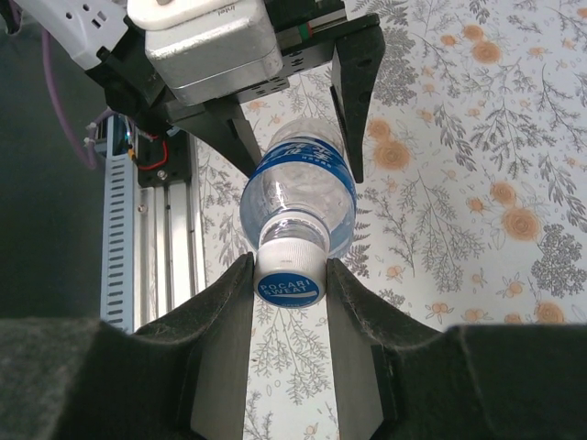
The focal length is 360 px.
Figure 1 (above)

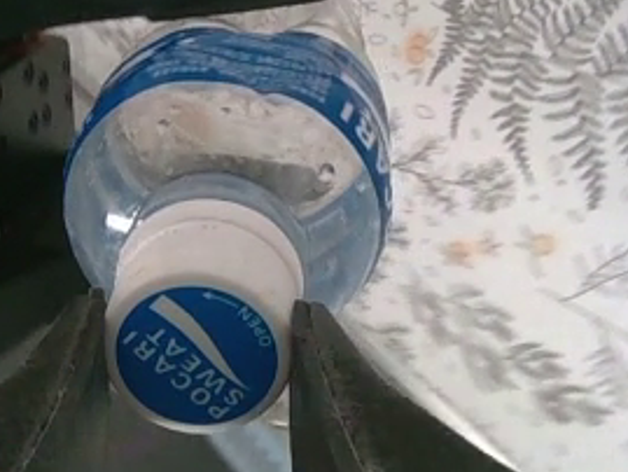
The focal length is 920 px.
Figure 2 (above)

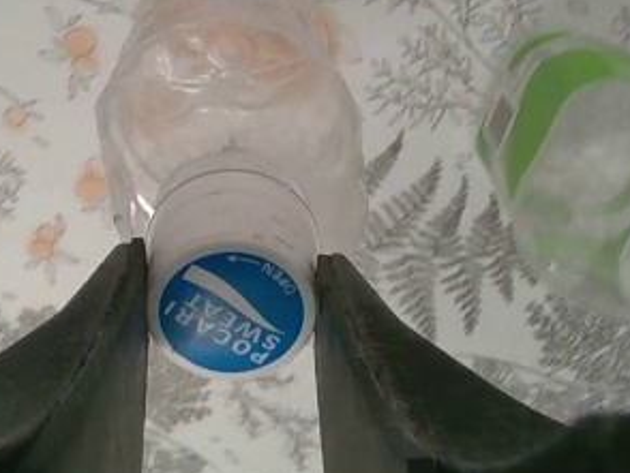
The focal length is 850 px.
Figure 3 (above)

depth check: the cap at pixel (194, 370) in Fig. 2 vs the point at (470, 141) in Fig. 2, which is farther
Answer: point at (470, 141) in Fig. 2
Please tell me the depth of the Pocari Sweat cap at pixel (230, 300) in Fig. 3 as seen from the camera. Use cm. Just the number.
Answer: 11.5
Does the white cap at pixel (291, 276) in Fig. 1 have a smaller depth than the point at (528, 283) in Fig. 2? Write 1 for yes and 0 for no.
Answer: 1
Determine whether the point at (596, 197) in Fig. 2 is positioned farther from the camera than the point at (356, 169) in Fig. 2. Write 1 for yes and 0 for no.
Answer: 1
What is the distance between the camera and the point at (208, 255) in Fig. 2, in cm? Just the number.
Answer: 13.8
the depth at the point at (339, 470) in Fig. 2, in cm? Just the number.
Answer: 8.3
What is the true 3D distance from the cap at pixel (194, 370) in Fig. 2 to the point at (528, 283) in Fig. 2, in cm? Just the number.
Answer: 28.7
